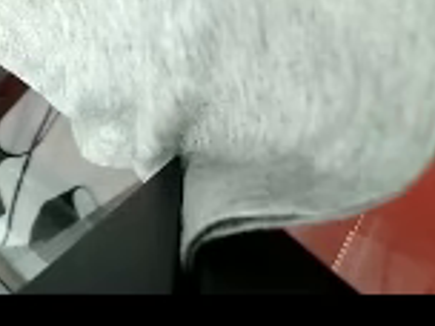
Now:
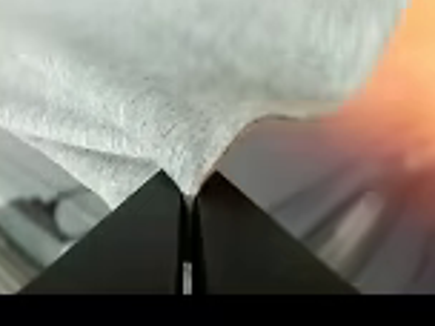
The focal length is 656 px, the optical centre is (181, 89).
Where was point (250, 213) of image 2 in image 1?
on the gripper
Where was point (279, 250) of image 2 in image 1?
on the gripper
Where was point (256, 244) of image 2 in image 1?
on the gripper
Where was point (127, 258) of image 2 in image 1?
on the gripper
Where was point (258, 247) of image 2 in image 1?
on the gripper
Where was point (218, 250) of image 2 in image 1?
on the gripper
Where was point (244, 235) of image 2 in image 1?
on the gripper
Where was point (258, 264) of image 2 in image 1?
on the gripper
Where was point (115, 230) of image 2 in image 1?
on the gripper
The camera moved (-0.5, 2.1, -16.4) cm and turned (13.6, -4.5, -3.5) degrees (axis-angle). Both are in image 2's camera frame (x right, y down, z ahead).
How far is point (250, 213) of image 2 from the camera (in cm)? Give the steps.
Match in image 1: it moves with the camera, so can't triangulate
Depth by eye ≈ 13.0 cm
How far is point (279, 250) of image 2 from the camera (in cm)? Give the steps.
Match in image 1: it moves with the camera, so can't triangulate
Depth by eye ≈ 11.4 cm
